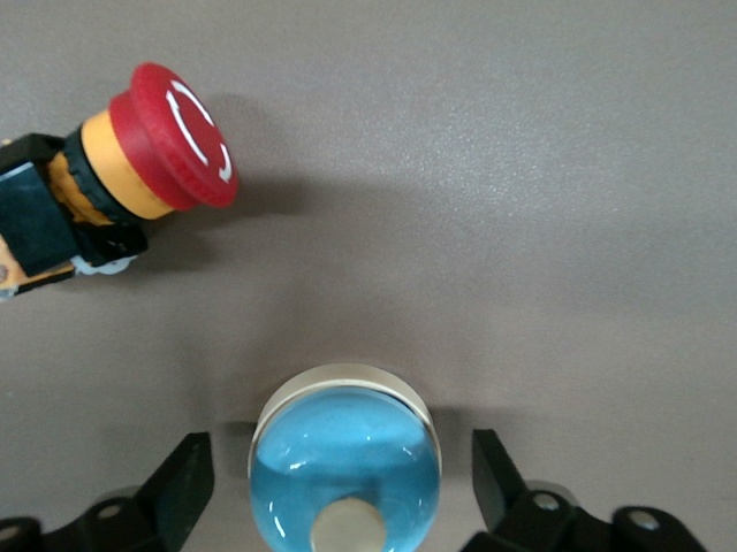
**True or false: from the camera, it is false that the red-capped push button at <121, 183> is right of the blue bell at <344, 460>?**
true

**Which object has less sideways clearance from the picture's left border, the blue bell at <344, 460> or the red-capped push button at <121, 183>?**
the red-capped push button

